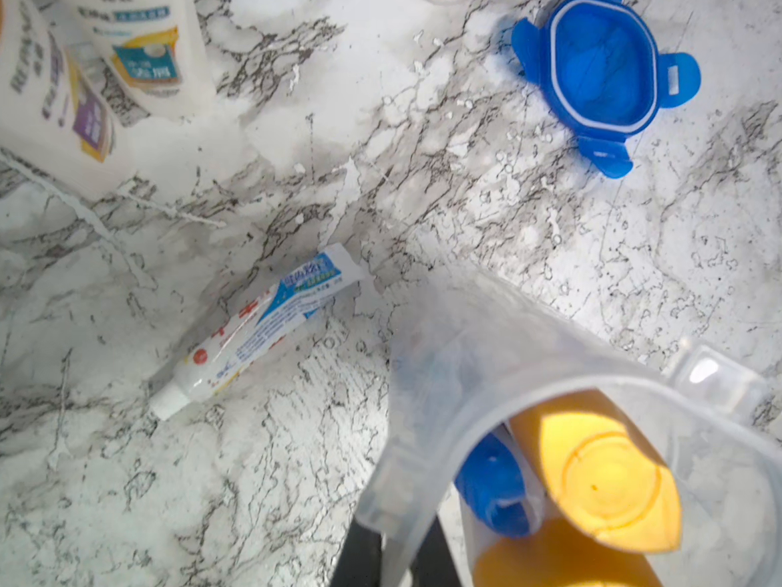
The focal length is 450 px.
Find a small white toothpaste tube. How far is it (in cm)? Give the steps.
Pixel: (264, 321)
Endpoints: (237, 313), (267, 352)
Size in pixels = √((267 - 237)² + (352 - 313)²) = 49 px
Real size ≈ 2.2 cm
Distance from the camera = focal length · real size / size in pixels = 450 · 2.2 / 49 = 20.2 cm
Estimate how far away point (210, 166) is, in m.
0.205
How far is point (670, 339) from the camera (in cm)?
26.6
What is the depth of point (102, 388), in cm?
18.5
